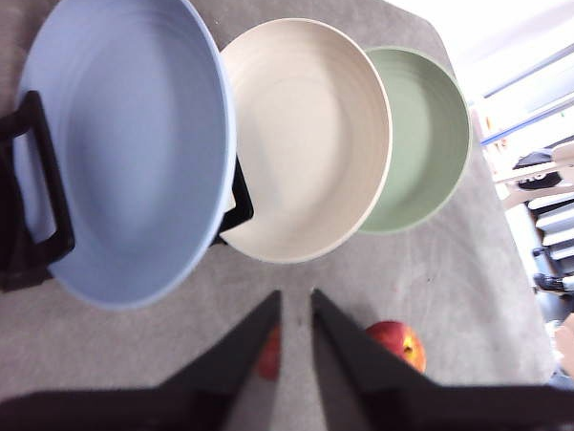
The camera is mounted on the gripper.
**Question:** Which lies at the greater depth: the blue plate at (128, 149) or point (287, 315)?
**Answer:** point (287, 315)

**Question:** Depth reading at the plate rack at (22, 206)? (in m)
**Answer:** 0.307 metres

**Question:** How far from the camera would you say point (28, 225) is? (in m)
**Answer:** 0.309 metres

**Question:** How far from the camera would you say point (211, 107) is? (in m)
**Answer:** 0.244 metres

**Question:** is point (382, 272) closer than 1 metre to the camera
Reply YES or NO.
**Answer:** YES

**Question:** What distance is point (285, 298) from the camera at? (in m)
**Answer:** 0.460 metres

